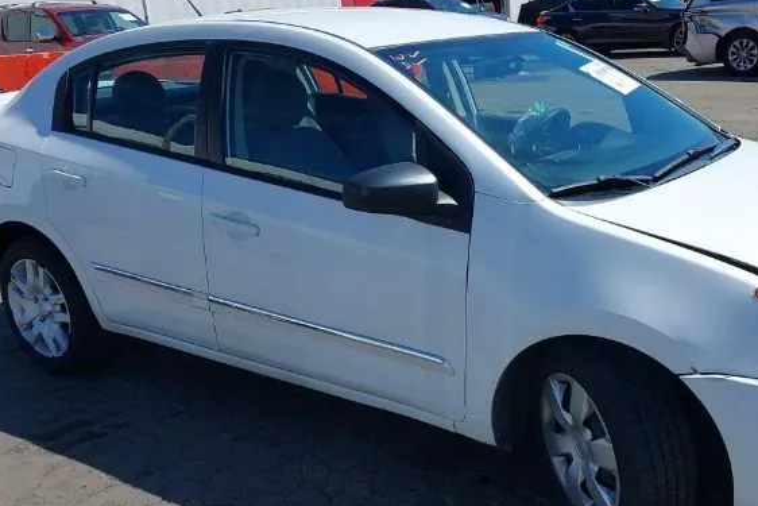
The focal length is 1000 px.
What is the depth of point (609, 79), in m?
4.305
